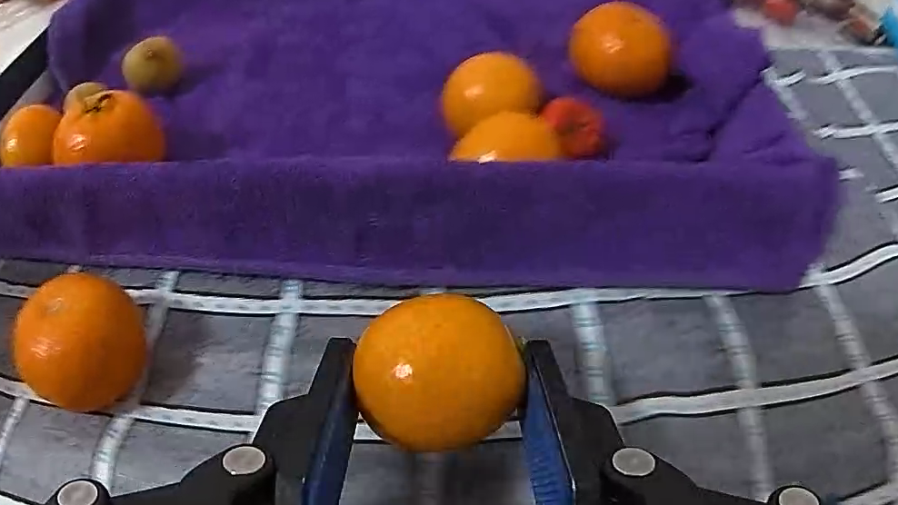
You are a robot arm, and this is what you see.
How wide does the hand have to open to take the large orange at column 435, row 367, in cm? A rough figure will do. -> About 3 cm.
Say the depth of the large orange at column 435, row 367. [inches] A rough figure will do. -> Somewhere near 4 in.
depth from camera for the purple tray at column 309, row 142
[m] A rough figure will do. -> About 0.20 m.
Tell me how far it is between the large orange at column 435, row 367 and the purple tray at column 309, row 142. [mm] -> roughly 126 mm
